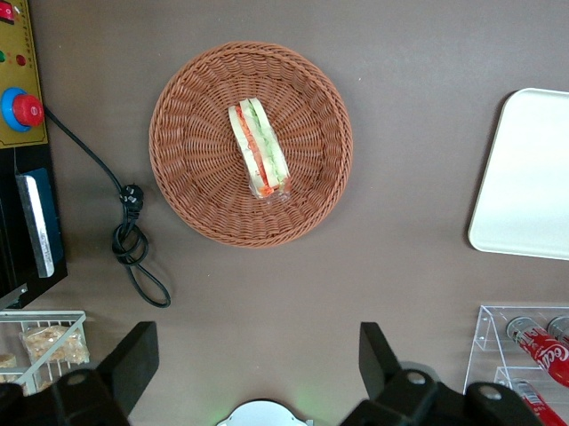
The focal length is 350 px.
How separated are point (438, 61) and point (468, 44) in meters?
0.05

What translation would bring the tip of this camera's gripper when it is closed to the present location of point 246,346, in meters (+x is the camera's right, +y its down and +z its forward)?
(-0.064, 0.193, 0.491)

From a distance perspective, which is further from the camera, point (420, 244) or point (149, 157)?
point (420, 244)

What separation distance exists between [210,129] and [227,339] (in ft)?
1.27

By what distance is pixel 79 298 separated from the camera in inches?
24.62

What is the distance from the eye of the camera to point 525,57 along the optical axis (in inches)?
20.00

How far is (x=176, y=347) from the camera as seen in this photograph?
2.150 feet

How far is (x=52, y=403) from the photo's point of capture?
0.10m

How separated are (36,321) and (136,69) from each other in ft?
1.57

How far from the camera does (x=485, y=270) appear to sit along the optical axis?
0.61m

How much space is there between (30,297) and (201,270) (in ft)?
0.83

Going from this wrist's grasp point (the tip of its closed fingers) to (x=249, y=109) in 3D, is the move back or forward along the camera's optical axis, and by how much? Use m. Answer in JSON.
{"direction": "forward", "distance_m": 0.322}

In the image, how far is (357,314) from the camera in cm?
63.4

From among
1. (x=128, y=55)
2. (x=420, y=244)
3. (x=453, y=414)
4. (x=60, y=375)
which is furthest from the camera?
(x=60, y=375)

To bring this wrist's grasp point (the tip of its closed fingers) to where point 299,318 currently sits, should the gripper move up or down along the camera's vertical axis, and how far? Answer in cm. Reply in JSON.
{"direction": "down", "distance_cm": 13.3}

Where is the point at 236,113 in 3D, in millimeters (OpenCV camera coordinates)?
(-71, -148, 488)

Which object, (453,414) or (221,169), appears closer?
(453,414)

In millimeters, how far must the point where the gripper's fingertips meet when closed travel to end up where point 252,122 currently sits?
362

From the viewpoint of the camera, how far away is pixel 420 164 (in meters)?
0.55

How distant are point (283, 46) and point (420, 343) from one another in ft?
1.89

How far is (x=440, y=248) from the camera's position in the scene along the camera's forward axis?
595mm

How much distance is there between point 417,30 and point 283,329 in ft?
1.77

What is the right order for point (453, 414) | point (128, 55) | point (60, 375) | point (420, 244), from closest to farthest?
point (453, 414)
point (128, 55)
point (420, 244)
point (60, 375)

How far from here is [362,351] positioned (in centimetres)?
14.2

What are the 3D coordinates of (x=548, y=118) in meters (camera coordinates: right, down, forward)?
(0.406, -0.154, 0.531)

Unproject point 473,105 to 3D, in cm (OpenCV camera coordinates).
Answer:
(28.7, -17.4, 52.7)

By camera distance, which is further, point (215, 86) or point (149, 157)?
point (149, 157)
